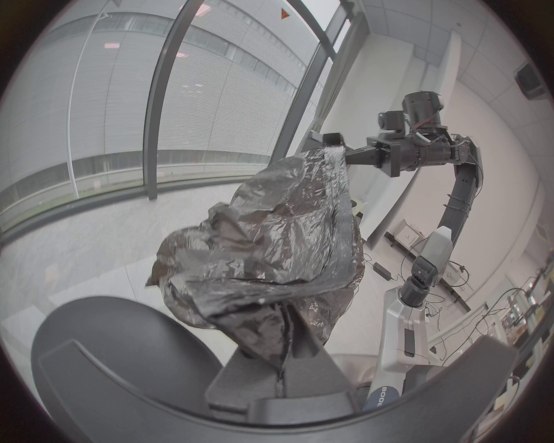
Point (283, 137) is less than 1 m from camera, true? no
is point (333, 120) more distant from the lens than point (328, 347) yes
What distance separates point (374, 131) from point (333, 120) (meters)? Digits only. 0.59
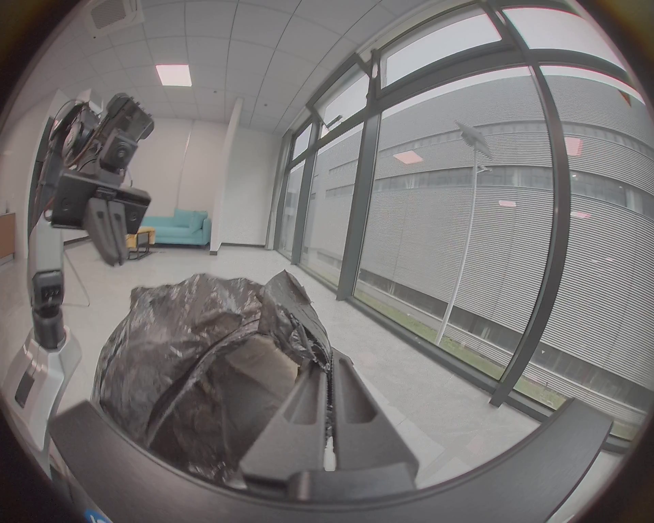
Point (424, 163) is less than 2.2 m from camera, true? yes
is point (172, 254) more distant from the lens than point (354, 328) yes
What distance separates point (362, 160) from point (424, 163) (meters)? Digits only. 0.58
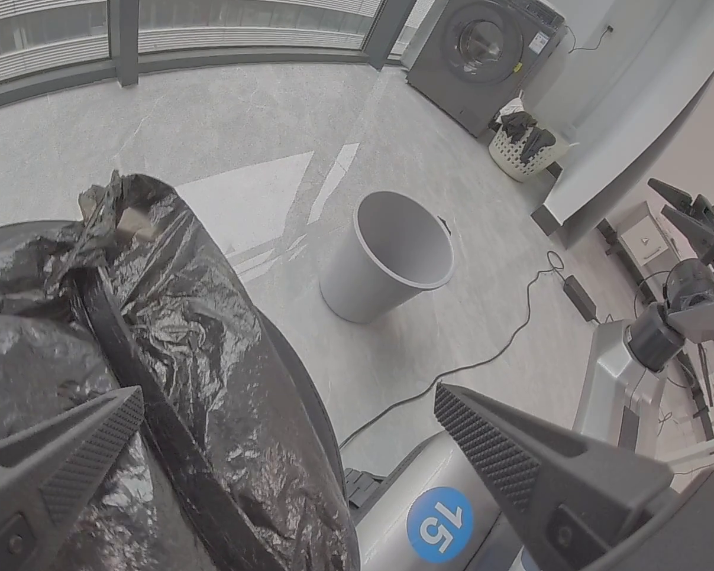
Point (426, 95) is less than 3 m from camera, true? yes
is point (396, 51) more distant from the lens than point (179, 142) yes
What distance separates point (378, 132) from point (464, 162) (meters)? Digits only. 0.50
